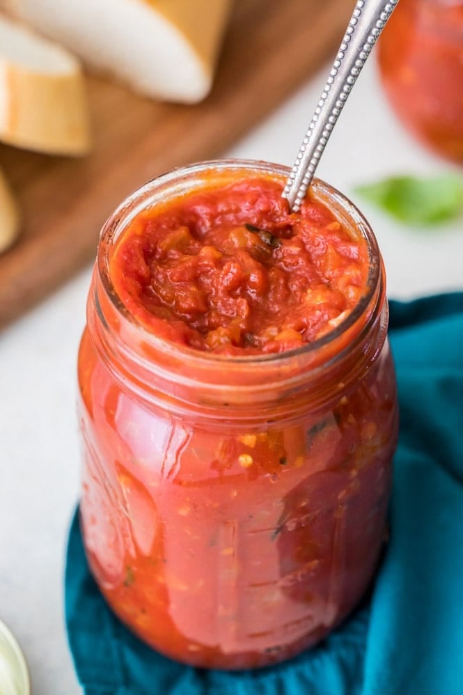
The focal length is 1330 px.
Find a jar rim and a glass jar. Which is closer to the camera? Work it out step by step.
Jar rim: at (222, 167), depth ≈ 36.1 cm
Glass jar: at (235, 466), depth ≈ 32.3 cm
Depths: 32.3 < 36.1
Closer: glass jar
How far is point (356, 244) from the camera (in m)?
0.343
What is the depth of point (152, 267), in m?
0.341
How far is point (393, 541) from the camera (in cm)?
39.7
